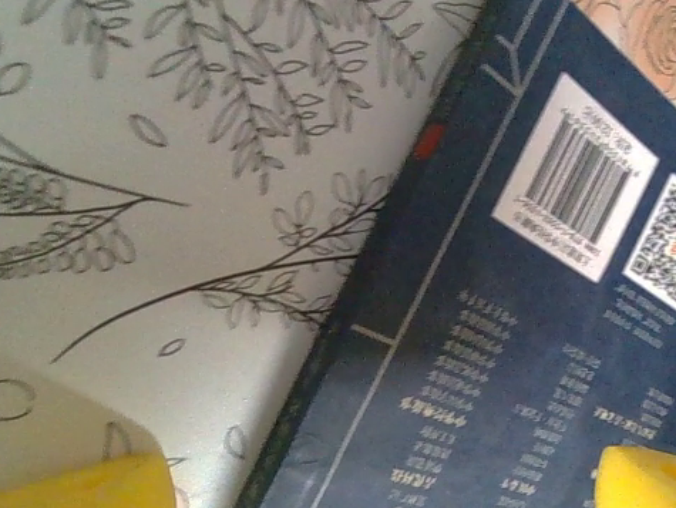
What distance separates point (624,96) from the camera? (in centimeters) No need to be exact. 11
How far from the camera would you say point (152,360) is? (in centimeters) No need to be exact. 9
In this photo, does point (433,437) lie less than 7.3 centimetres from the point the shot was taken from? No
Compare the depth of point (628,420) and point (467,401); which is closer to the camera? point (467,401)
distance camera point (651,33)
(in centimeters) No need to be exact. 12
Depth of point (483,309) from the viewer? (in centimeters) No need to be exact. 10
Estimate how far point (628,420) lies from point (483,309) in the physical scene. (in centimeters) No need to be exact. 6
